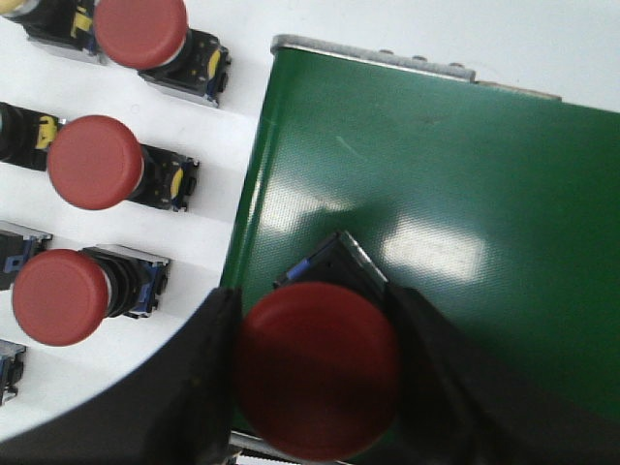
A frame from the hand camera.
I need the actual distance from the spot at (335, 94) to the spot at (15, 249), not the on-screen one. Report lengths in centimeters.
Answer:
It comes to 17.9 cm.
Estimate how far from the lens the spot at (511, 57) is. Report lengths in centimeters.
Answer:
I'd say 24.9 cm.
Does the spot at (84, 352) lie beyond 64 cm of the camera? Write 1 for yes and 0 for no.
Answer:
0
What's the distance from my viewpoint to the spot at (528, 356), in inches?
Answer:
Looks like 6.9 in.
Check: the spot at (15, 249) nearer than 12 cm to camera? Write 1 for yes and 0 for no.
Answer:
0
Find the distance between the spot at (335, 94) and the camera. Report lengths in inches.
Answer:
I'd say 7.3 in.
